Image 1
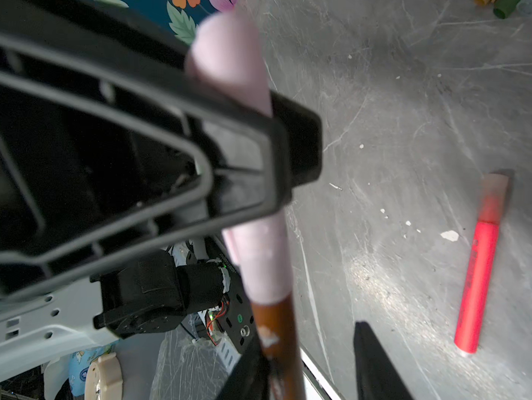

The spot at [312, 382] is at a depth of 0.289 m.
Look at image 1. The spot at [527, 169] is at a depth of 0.157 m.
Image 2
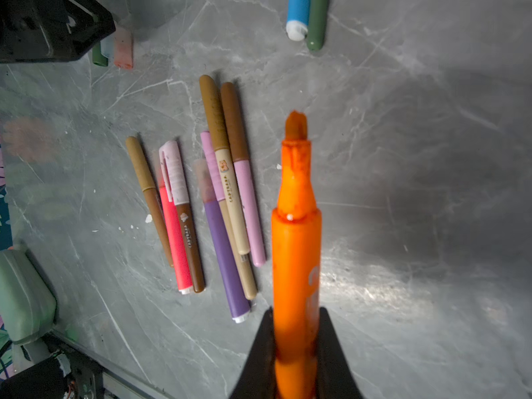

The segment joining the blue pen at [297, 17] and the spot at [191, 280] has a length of 0.222 m.
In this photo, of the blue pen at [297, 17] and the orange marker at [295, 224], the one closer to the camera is the orange marker.
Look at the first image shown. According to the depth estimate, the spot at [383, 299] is 0.234 m from the camera.
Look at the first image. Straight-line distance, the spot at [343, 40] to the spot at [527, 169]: 0.230 m.
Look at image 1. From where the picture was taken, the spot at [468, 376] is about 0.179 m away.
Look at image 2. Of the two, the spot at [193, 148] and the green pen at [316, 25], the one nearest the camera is the green pen at [316, 25].
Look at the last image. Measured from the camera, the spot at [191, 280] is 0.228 m away.
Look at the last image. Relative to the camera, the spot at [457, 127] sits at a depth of 0.109 m.
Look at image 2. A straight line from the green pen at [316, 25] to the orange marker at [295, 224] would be 0.139 m long.
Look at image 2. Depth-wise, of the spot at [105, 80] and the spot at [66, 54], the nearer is the spot at [66, 54].
